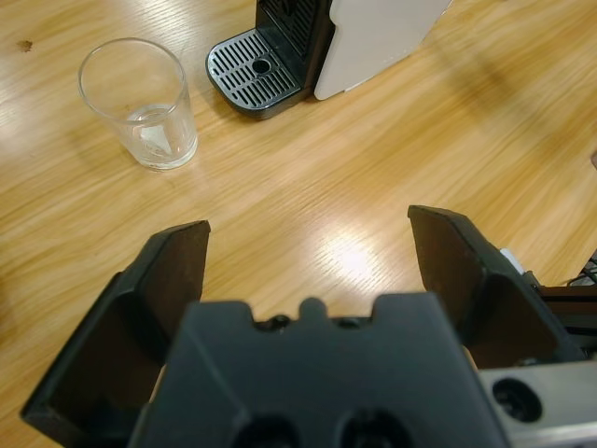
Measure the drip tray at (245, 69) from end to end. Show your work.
Actual size ≈ 8.7 cm
Endpoints: (224, 41), (277, 112)
Apparent size = sqrt((277 - 224)^2 + (112 - 41)^2) = 89 px
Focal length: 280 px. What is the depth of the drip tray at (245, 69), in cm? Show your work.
Depth = focal length * actual size / apparent size = 280 * 8.7 / 89 = 27.4 cm
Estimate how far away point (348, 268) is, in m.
0.296
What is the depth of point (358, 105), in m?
0.338
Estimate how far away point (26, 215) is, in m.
0.236
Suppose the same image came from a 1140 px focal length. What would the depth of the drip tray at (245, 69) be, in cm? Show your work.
Depth = focal length * actual size / apparent size = 1140 * 8.7 / 89 = 111.4 cm
